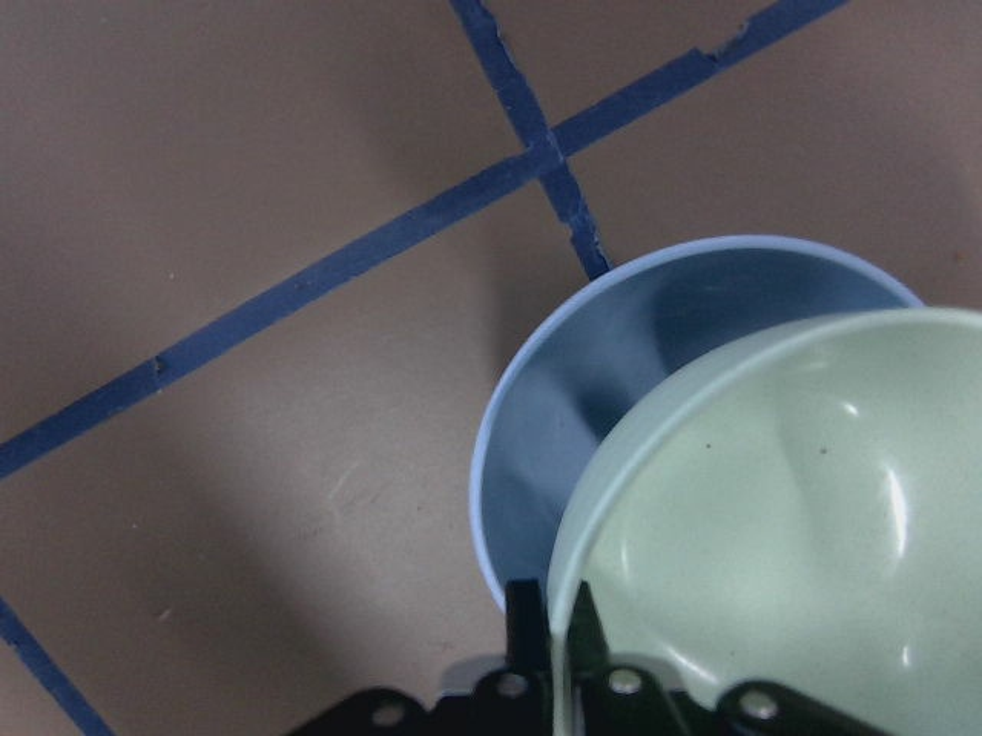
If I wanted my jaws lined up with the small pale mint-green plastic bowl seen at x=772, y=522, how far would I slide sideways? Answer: Right by 6.3 centimeters.
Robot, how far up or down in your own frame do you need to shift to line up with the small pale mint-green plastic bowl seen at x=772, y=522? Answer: Up by 1.2 centimeters.
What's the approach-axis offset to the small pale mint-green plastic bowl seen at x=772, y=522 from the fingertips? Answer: Approximately 3.4 centimeters.
